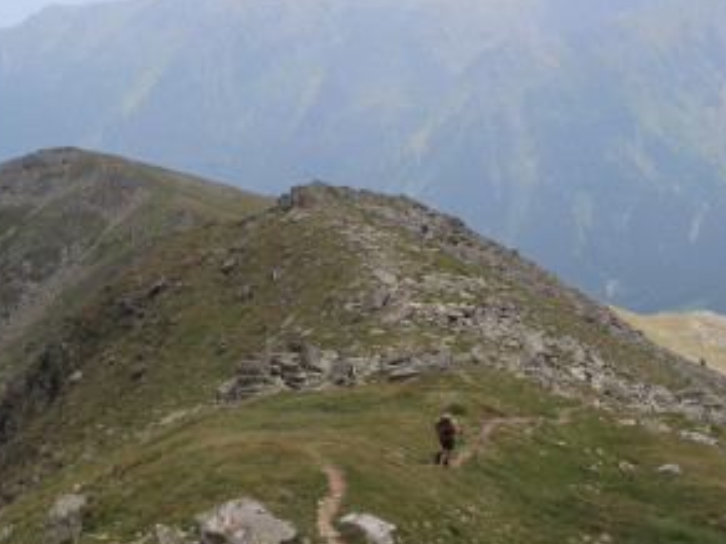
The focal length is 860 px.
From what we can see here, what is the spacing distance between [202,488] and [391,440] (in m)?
10.6

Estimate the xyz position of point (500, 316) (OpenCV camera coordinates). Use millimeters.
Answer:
(10118, 3694, 68728)

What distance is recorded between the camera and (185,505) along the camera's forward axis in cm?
3348

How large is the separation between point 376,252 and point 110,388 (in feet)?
87.1

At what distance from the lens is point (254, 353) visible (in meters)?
64.5

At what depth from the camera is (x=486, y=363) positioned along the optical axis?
57.5m

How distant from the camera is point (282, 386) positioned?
55303 mm

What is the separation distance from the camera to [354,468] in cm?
3676

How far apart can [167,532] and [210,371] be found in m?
35.9

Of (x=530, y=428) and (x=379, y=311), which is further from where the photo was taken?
(x=379, y=311)

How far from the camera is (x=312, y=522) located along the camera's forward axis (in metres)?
31.8

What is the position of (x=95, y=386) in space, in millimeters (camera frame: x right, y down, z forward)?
(-24490, 10604, 76012)

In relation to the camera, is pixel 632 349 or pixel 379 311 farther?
pixel 632 349

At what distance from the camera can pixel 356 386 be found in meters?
53.3

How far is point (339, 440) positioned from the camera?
133 feet

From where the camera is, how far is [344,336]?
2458 inches

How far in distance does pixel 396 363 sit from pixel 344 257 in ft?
70.5

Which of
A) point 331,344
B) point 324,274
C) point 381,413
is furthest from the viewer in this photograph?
point 324,274

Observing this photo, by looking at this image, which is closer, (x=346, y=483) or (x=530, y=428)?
(x=346, y=483)

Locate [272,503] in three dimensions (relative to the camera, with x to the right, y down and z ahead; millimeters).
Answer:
(-3500, 9014, 32737)

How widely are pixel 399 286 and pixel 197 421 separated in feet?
80.4

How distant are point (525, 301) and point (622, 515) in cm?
3723

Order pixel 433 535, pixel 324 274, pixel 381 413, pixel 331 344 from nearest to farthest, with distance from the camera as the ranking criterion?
pixel 433 535
pixel 381 413
pixel 331 344
pixel 324 274
